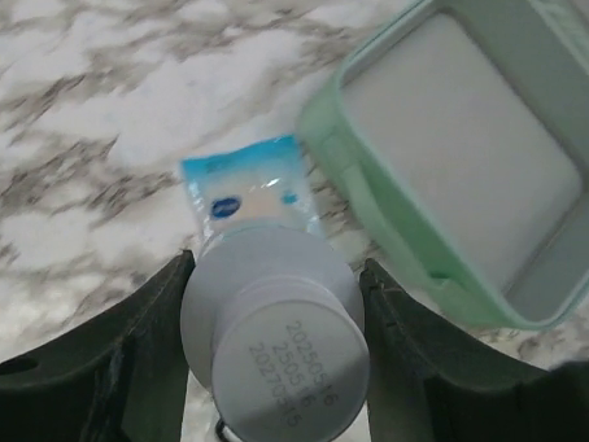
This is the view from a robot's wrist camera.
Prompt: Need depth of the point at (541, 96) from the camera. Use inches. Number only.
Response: 18.7

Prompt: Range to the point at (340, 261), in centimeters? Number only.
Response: 12.8

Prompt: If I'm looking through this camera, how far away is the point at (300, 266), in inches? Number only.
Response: 4.7

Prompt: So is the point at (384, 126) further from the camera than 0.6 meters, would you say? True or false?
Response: False.

